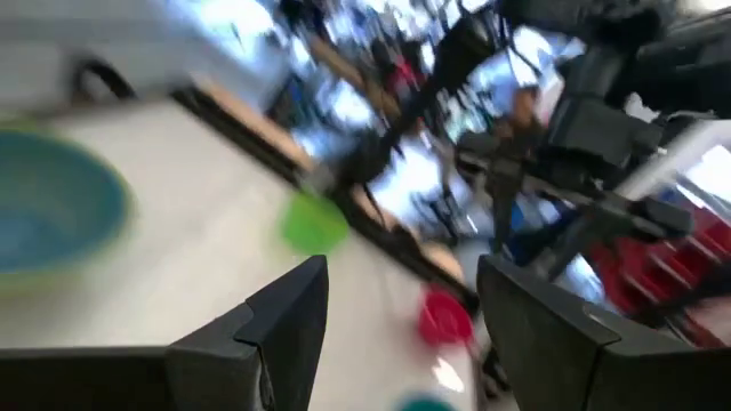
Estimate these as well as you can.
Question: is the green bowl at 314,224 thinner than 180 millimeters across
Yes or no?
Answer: yes

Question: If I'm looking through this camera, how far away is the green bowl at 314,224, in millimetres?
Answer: 661 millimeters

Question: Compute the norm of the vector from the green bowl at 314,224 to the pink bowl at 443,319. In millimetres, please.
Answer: 294 millimeters

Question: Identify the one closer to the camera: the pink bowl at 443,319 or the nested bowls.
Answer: the nested bowls

